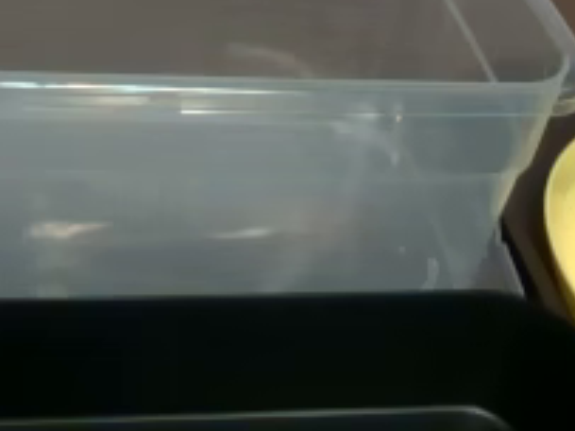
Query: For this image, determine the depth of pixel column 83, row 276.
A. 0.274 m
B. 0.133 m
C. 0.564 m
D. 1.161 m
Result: A.
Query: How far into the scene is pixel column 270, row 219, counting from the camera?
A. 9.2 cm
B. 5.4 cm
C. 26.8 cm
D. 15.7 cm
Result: C.
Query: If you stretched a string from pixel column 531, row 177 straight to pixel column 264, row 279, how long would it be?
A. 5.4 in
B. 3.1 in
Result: A.
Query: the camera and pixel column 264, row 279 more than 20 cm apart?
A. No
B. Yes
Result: B.
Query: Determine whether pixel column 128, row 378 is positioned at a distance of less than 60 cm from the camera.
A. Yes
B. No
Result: A.
